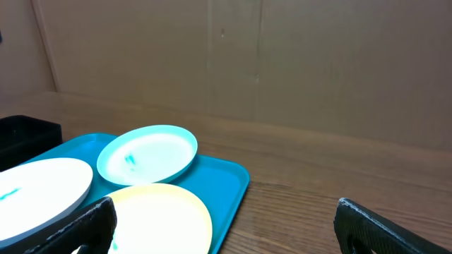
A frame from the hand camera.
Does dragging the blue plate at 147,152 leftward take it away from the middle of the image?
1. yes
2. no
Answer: 1
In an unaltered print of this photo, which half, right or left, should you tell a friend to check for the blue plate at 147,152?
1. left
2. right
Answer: 1
